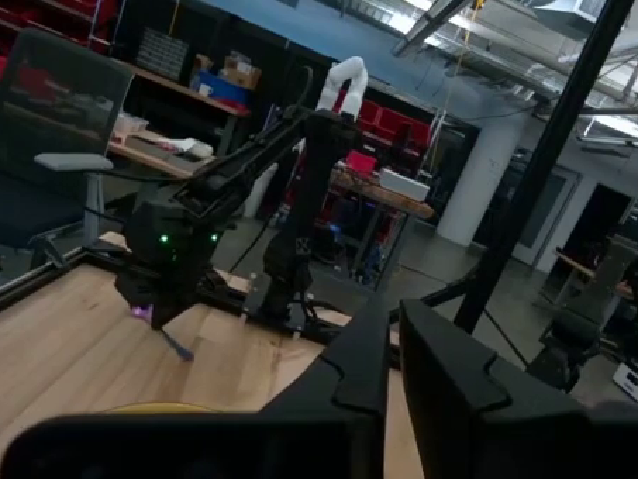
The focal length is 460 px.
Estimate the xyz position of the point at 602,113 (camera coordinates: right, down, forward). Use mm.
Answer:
(2974, -1327, 4550)

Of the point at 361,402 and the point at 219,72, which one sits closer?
the point at 361,402

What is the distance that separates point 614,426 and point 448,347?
44mm

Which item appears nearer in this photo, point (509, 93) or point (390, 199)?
point (390, 199)

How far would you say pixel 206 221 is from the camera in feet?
2.14

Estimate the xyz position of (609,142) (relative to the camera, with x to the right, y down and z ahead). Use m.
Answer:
(3.276, -1.092, 4.882)

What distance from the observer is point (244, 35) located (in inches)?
180.19

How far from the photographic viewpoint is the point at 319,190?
0.84 metres

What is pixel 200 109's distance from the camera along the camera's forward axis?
448.6cm

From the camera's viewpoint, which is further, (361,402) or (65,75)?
(65,75)

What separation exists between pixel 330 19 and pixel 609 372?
4.39m

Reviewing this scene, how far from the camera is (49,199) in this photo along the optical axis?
1.93 metres

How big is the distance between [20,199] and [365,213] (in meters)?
2.40

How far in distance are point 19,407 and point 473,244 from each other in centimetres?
542.3

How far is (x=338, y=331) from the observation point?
948mm

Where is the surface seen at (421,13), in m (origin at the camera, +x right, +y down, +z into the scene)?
(1.010, -2.208, 4.397)

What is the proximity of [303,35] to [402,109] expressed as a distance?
129.0 cm

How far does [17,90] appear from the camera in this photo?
1.91m

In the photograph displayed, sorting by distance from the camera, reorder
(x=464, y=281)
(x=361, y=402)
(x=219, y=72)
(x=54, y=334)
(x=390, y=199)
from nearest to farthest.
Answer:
(x=361, y=402) → (x=54, y=334) → (x=464, y=281) → (x=390, y=199) → (x=219, y=72)

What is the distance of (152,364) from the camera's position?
2.199 feet

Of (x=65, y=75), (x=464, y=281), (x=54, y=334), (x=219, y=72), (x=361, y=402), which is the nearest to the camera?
(x=361, y=402)

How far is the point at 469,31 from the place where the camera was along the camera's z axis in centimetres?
436.2

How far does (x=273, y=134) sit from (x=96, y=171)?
122.2 centimetres
